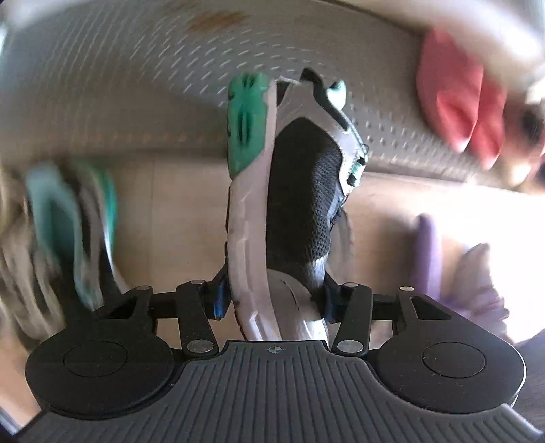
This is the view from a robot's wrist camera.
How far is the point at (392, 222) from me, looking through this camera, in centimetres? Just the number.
35
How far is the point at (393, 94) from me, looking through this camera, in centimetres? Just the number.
31
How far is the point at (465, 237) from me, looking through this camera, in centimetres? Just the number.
40
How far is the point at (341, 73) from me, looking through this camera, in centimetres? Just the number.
29
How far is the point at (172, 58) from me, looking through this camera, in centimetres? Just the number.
24
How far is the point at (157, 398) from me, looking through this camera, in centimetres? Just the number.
4
